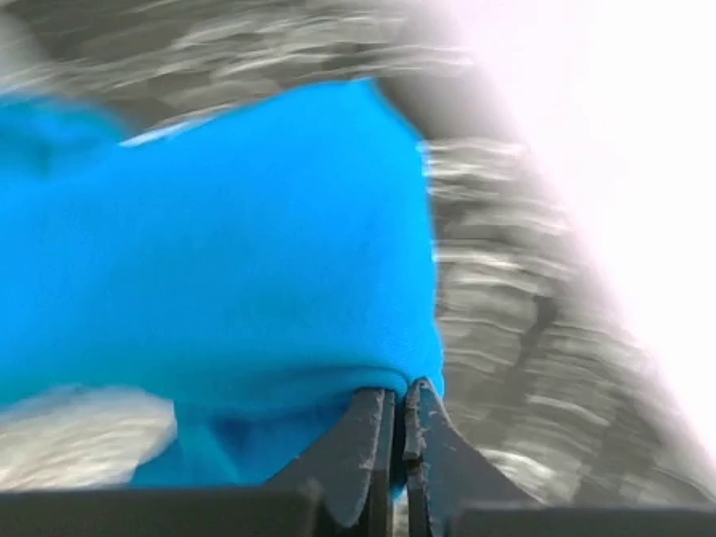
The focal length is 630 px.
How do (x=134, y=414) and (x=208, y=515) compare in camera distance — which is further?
(x=134, y=414)

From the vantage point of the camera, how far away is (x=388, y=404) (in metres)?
0.122

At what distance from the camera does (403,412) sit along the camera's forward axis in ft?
0.393

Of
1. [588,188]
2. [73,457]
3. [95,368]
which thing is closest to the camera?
[95,368]

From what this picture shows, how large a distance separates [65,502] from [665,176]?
52.3cm

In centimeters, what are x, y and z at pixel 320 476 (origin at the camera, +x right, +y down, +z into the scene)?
(-0.5, 2.9, 8.6)

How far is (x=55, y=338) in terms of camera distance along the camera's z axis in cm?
18.8

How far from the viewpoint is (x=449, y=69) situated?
53.7 cm

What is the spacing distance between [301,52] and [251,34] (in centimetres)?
3.9

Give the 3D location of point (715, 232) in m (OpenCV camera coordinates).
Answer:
(0.286, -0.030, 0.480)

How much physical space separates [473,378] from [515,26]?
27.9cm

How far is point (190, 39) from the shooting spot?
0.447 meters

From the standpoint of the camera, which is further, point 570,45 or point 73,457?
point 570,45

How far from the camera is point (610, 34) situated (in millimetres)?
443

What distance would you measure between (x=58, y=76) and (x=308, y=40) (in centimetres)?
17.9

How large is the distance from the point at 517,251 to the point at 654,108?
0.512 ft

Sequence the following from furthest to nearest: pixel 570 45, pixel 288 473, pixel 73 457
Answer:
pixel 570 45
pixel 73 457
pixel 288 473

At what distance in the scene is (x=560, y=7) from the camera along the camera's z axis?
45.6 cm

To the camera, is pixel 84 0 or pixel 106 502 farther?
pixel 84 0

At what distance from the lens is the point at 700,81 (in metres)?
0.420

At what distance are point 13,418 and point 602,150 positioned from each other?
45.1cm

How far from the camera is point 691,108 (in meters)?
0.435

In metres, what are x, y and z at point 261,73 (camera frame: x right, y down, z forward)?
(-0.068, -0.140, 0.469)
